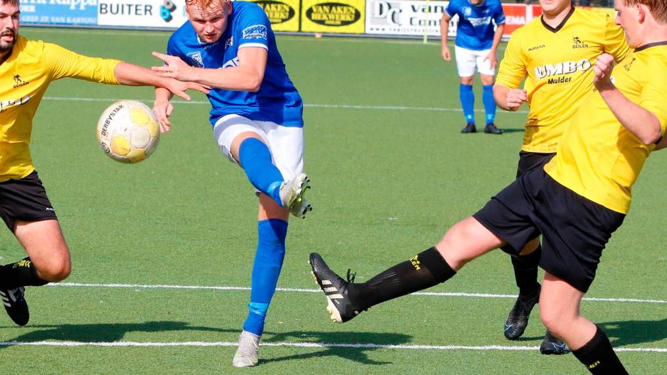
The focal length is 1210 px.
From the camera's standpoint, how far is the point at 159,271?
27.9ft

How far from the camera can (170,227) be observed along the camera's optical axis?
33.0 feet

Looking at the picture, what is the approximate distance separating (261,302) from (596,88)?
2.31 meters

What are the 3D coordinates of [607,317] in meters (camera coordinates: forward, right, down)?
(7.66, 1.72, 0.82)

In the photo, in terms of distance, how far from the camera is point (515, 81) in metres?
7.04

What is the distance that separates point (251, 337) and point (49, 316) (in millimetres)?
1622

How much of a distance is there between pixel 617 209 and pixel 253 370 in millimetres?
2082

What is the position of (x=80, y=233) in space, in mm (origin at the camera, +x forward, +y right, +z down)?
(9747, -2060, 372)

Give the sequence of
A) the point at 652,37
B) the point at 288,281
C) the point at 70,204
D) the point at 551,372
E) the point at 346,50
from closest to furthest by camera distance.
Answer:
the point at 652,37
the point at 551,372
the point at 288,281
the point at 70,204
the point at 346,50

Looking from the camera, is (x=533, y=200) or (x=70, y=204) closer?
(x=533, y=200)

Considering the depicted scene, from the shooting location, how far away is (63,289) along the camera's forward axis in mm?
7947

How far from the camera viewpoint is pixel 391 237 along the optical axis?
1000cm

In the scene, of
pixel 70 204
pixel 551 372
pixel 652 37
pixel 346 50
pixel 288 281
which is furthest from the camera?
pixel 346 50

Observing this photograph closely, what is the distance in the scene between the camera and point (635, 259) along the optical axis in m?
9.47

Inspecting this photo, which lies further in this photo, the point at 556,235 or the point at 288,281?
the point at 288,281

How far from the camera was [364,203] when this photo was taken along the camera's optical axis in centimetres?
1150

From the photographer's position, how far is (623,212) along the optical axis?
5.20 meters

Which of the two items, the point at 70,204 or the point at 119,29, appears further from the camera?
the point at 119,29

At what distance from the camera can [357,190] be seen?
40.1 ft

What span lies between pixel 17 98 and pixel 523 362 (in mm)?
3069

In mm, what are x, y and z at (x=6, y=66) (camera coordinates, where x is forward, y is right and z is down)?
(6361, -1737, -642)

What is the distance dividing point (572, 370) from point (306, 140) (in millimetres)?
9438

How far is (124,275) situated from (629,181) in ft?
13.9
